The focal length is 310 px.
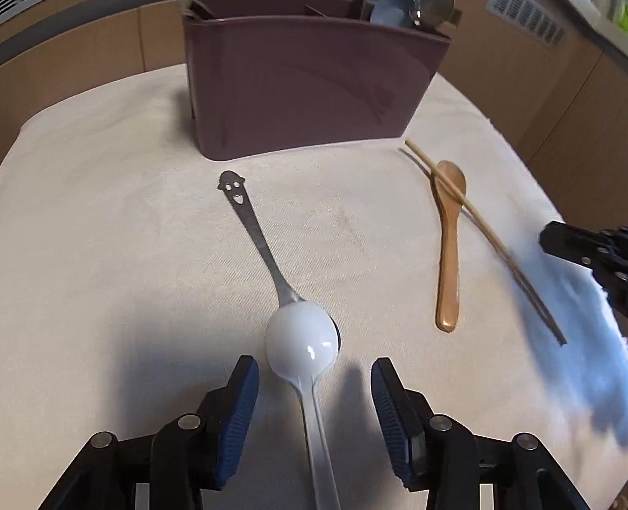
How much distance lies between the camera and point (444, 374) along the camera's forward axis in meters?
0.147

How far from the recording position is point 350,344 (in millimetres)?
148

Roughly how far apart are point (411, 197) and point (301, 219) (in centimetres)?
8.6

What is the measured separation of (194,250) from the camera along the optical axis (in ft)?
0.529

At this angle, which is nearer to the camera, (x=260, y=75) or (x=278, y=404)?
(x=278, y=404)

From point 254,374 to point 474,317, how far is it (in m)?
0.137

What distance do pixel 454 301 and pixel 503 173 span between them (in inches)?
6.82

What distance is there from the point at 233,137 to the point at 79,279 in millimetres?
131

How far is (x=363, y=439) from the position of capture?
0.123m

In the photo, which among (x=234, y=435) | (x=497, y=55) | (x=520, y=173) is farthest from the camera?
(x=497, y=55)

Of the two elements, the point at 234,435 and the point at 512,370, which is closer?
the point at 234,435

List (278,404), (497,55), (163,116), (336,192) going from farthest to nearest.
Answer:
(497,55) → (163,116) → (336,192) → (278,404)

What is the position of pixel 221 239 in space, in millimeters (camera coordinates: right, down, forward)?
(-52, -9, 168)

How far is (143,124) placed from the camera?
0.701 feet

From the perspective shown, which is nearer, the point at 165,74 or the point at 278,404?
the point at 278,404

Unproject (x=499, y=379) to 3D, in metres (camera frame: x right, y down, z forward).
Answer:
(0.113, 0.072, 0.149)

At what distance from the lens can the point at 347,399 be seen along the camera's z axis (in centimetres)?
13.3

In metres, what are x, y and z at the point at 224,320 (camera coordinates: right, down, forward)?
(-0.044, 0.032, 0.144)

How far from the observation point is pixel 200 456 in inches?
2.30

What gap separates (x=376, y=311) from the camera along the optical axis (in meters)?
0.160

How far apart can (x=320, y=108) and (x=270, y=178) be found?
6.0 centimetres

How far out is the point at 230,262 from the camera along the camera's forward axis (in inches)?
6.35

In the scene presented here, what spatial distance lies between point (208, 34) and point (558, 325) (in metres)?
0.297
